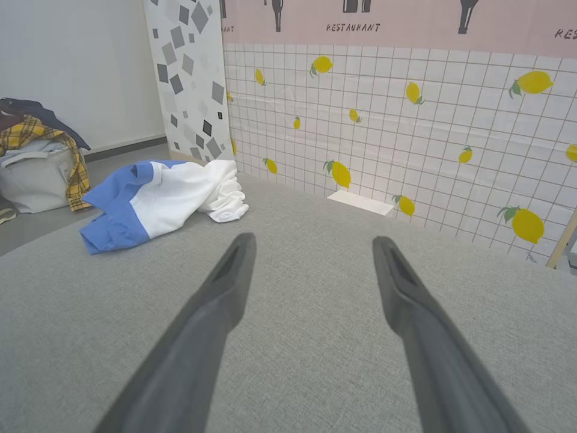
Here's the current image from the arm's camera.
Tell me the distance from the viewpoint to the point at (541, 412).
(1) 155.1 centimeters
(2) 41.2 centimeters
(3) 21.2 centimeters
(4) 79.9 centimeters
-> (3)
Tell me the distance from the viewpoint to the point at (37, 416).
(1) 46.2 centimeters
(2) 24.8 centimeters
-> (2)
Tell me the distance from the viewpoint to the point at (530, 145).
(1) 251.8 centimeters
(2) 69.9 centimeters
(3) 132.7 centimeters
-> (2)
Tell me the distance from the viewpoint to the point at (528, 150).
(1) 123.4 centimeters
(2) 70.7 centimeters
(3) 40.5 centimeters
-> (2)
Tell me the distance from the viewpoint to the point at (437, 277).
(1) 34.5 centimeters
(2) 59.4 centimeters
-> (1)
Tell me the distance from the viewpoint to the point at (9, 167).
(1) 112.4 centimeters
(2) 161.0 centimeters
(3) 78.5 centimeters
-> (1)
